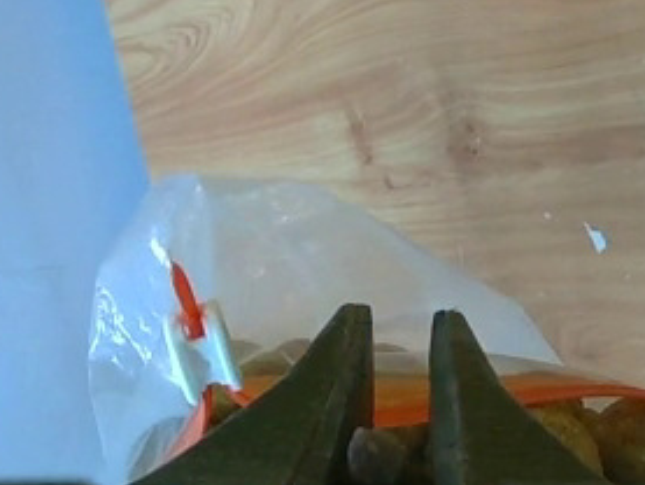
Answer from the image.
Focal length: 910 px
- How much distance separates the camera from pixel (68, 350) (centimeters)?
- Roughly 79.6 centimeters.
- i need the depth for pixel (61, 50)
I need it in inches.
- Looks like 31.0 inches.
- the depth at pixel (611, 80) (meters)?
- It's 0.342 meters away.
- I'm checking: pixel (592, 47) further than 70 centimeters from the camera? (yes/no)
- No.
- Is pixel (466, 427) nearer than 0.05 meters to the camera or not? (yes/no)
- No.
